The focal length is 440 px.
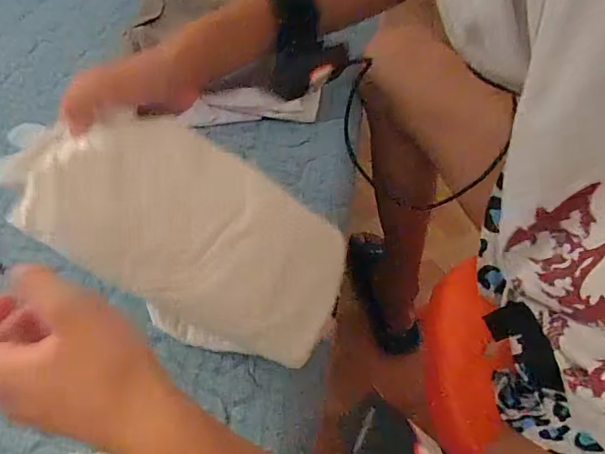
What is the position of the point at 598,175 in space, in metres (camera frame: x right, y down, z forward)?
(0.176, -0.031, 0.279)

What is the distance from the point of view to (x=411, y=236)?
0.606m

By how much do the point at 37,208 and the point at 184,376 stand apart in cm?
18.1

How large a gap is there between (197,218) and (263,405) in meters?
0.166

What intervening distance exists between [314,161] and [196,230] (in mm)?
261

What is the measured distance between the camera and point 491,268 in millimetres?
576

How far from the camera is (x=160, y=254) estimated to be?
31.7 cm

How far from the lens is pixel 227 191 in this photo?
13.54 inches

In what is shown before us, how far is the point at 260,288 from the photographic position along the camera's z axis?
34.2cm

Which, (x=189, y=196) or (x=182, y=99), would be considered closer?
(x=189, y=196)

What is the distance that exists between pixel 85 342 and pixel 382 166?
18.01 inches

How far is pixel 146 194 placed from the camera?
32.0 cm

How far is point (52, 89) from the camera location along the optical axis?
1.931 ft

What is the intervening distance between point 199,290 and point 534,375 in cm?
35.7

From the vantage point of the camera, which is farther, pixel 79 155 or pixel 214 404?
pixel 214 404

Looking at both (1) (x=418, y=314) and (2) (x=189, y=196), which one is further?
(1) (x=418, y=314)

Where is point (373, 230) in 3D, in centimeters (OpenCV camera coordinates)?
(9.5, 0.4, 60.2)

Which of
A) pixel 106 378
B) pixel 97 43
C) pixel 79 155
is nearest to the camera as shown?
pixel 106 378

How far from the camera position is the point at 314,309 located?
35.6 centimetres

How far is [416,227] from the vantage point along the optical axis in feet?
1.983

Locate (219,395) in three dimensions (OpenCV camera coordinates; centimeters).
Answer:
(-6.9, 14.0, 36.3)

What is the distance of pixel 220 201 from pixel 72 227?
108mm

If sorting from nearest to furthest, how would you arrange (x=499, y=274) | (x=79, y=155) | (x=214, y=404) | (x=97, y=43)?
(x=79, y=155)
(x=214, y=404)
(x=499, y=274)
(x=97, y=43)
